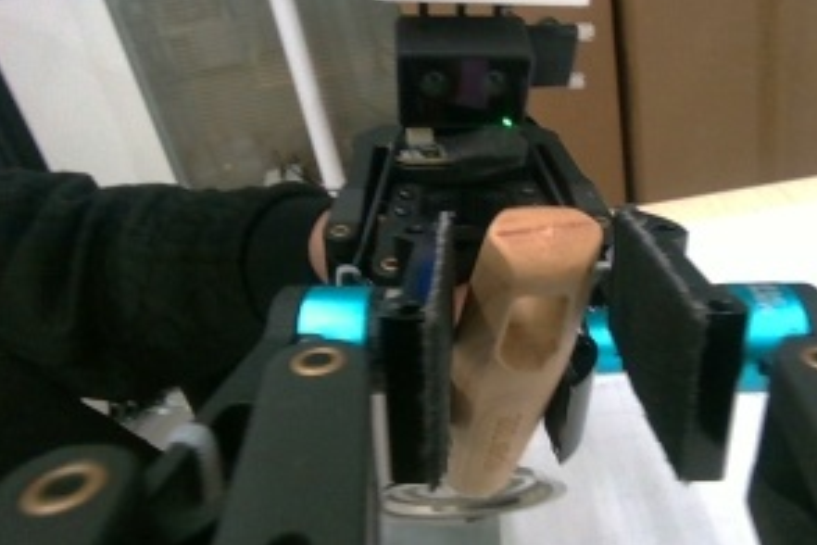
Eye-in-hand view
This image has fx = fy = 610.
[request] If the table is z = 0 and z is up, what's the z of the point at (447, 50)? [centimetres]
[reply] 22.1 cm.
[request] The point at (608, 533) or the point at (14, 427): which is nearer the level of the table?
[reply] The point at (608, 533).
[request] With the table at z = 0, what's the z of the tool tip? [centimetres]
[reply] 18.9 cm.
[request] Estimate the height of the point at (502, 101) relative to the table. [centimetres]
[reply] 20.1 cm.
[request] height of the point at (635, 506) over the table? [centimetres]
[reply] 0.0 cm.
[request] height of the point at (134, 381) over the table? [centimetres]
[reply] 3.1 cm.
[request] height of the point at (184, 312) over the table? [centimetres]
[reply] 8.9 cm.
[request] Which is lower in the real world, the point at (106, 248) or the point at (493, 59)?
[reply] The point at (106, 248).
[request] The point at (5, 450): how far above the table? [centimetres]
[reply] 2.3 cm.
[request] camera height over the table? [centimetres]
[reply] 24.2 cm.
